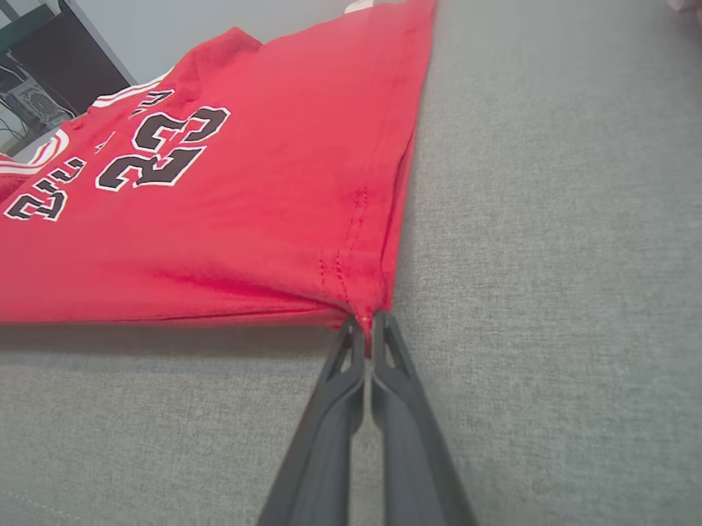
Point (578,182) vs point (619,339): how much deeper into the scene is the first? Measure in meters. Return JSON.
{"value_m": 0.033}
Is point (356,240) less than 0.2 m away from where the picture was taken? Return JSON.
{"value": true}
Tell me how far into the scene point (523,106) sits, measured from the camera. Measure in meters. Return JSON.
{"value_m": 0.169}
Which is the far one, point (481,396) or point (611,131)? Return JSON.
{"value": "point (611,131)"}
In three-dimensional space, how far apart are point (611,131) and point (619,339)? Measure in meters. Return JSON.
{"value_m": 0.090}
